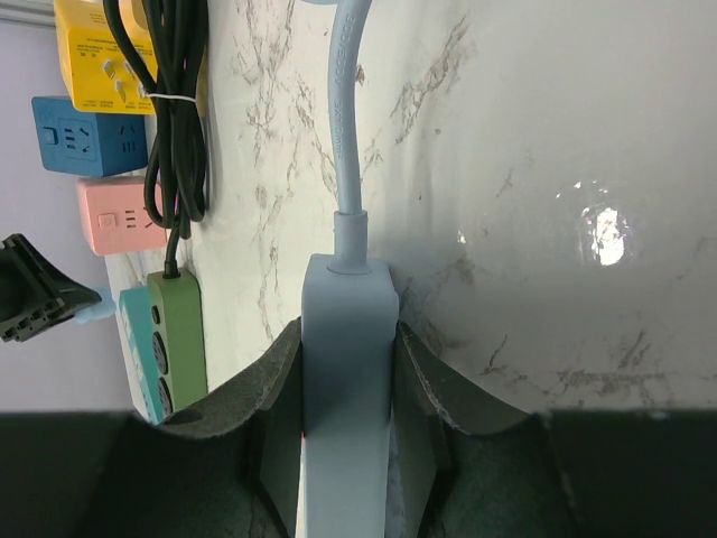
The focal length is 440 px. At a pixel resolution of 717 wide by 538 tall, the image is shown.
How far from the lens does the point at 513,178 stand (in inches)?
4.42

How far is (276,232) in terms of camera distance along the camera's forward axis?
22.3 cm

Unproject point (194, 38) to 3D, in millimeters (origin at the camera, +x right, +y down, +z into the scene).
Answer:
(-92, -131, 246)

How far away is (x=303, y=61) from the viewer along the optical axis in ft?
0.588

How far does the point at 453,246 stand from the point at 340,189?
38mm

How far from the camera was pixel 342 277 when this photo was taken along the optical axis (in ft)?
0.419

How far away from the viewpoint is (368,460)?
13.8cm

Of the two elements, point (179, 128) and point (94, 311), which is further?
point (94, 311)

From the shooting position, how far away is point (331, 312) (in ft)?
0.391

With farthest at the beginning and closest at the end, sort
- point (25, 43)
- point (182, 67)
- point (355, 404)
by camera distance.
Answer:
point (25, 43) > point (182, 67) > point (355, 404)

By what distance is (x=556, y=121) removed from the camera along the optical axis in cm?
10.1

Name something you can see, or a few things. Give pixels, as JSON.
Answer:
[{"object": "matching pale blue cord", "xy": [345, 112]}]

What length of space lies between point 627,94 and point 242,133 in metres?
0.192

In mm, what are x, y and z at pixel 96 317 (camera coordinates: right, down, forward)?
(-325, 60, 544)

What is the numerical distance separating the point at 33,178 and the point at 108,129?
0.518 metres

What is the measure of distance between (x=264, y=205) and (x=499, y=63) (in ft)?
0.480

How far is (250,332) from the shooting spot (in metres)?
0.273

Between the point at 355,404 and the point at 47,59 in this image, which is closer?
the point at 355,404
